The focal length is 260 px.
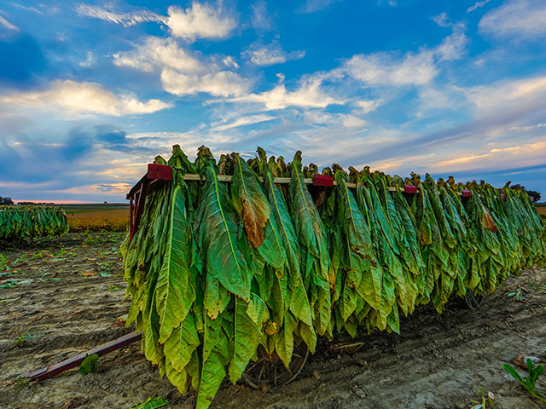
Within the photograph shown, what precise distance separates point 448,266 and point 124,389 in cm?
396

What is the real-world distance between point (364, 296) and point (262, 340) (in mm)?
1081

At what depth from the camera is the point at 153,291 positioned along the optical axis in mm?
1939

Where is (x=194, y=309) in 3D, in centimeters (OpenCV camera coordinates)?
(-57, 76, 188)

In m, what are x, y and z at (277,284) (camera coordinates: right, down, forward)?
(0.03, 0.63, 2.09)

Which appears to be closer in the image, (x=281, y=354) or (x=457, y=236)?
(x=281, y=354)

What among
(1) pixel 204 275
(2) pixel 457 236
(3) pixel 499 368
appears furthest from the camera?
(2) pixel 457 236

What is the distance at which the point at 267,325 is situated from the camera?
2076 millimetres

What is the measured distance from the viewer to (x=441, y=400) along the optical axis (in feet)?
8.18

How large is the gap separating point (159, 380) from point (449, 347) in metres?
3.50

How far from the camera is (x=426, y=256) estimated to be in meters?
3.42

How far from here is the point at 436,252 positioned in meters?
3.39

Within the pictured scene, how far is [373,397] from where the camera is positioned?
2521 mm

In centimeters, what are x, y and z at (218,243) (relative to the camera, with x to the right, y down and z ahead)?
(-40, 29, 192)

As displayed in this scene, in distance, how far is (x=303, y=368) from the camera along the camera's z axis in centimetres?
294

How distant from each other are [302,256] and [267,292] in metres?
0.45

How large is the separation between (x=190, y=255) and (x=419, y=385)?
8.61 feet

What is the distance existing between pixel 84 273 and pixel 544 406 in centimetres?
880

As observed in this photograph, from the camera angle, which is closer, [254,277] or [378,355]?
[254,277]

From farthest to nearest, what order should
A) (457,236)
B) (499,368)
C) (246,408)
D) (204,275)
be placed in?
(457,236), (499,368), (246,408), (204,275)

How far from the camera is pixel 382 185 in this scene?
10.5 feet

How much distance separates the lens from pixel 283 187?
2672 millimetres

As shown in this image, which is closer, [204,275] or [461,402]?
[204,275]
